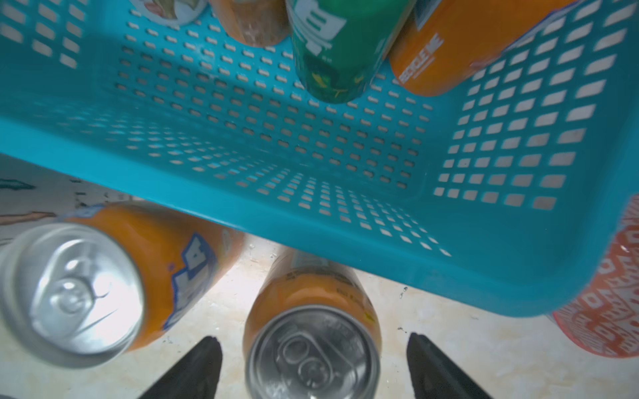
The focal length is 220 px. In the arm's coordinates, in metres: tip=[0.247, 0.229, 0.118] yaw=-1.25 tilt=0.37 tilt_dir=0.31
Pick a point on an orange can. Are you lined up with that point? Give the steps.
Orange can: pixel (311, 344)
Where the gripper would land: (316, 338)
Error right in the image ≈ -0.003 m
Error up in the image ≈ 0.002 m
Image right, in the arm's axes = (cos(yaw), sin(yaw)) = (cos(-1.25), sin(-1.25)) = (0.315, -0.949)
Image up, in the arm's axes = (-sin(yaw), cos(yaw)) = (0.949, 0.315)
Move = error right · image right + error up · image up = -0.003 · (0.315, -0.949) + 0.002 · (0.949, 0.315) = (0.001, 0.003) m
Target = tip + move = (0.247, 0.229) + (0.001, 0.003) = (0.248, 0.232) m
Distance to move = √(0.001² + 0.003²) = 0.003 m
Lined up (within 0.02 m)? 0.003 < 0.02, so yes
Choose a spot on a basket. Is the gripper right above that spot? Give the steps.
Basket: pixel (467, 192)
Where the gripper would land: (316, 338)
Error right in the image ≈ 0.103 m
Error up in the image ≈ 0.057 m
Image right, in the arm's axes = (cos(yaw), sin(yaw)) = (cos(-1.25), sin(-1.25)) = (0.315, -0.949)
Image up, in the arm's axes = (-sin(yaw), cos(yaw)) = (0.949, 0.315)
Move = error right · image right + error up · image up = 0.103 · (0.315, -0.949) + 0.057 · (0.949, 0.315) = (0.087, -0.080) m
Target = tip + move = (0.247, 0.229) + (0.087, -0.080) = (0.334, 0.149) m
Distance to move = √(0.087² + (-0.080)²) = 0.118 m
Lined up (within 0.02 m)? 0.118 ≥ 0.02, so no
